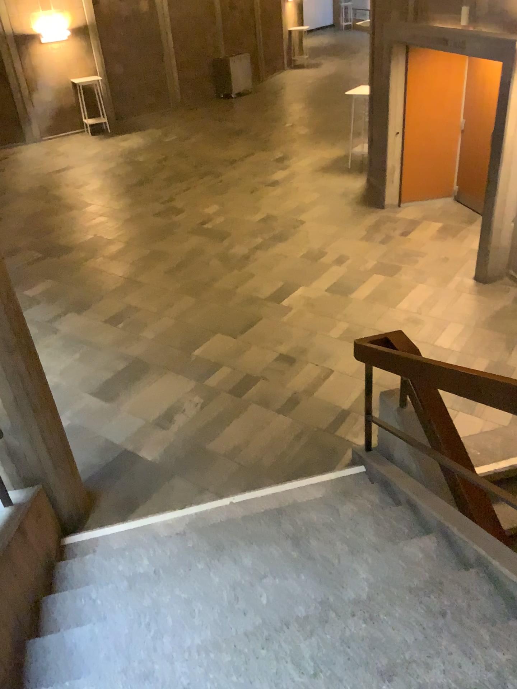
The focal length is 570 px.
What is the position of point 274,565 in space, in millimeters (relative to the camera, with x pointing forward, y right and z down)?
(2734, 83, 1091)

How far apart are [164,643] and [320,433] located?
2168 mm

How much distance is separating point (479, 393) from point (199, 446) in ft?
8.19

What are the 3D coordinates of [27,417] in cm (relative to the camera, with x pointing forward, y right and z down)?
(312, -126, 44)

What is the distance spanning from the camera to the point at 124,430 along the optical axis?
175 inches

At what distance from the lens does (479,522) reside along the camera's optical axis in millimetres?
2861

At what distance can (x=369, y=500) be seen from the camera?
3217 mm

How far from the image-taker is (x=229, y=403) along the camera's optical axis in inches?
184

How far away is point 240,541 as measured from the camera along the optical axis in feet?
10.00

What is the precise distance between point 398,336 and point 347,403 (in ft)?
4.26

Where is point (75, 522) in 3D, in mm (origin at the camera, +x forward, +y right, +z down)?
(3516, -1118, 1138)

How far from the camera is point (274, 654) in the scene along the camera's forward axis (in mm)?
2123

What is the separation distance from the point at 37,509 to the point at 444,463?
7.27 feet

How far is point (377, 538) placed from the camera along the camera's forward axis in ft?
9.19

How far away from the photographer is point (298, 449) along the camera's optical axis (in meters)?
4.10

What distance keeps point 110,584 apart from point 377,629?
1365mm

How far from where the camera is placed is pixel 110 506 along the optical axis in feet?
12.3

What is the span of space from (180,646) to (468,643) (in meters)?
1.08
